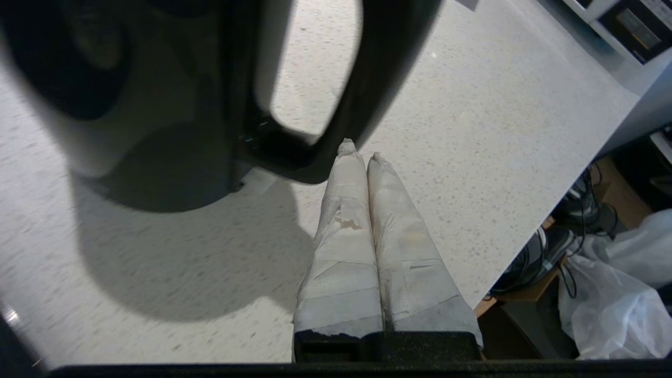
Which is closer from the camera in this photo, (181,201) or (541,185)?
(181,201)

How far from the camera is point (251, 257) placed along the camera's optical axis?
0.724 feet

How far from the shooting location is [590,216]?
47.42 inches

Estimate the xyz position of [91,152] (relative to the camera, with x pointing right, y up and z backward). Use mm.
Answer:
(-104, 15, -141)

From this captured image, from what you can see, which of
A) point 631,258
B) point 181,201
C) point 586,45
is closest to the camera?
point 181,201

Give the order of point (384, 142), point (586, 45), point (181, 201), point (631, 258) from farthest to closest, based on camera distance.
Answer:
1. point (631, 258)
2. point (586, 45)
3. point (384, 142)
4. point (181, 201)

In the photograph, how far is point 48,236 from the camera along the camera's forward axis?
0.621ft

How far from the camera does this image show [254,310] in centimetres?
20.9

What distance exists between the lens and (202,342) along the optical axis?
19.4cm

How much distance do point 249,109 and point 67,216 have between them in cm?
15.0

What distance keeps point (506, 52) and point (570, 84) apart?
11.7 centimetres

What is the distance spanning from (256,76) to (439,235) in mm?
219

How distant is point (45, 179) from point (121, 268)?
0.071 m

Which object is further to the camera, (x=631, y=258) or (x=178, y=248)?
(x=631, y=258)

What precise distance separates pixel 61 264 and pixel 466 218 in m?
0.295

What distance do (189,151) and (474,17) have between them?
16.81 inches

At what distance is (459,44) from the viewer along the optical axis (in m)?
0.396

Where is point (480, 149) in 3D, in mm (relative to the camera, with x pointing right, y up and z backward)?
(144, 40, -344)

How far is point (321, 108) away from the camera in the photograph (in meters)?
0.297

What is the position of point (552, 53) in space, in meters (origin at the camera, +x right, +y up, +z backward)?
(0.307, 0.195, -0.482)

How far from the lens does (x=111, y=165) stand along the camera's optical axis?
0.149 m

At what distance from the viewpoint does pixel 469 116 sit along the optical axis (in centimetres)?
35.5

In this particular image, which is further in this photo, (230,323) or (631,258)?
(631,258)
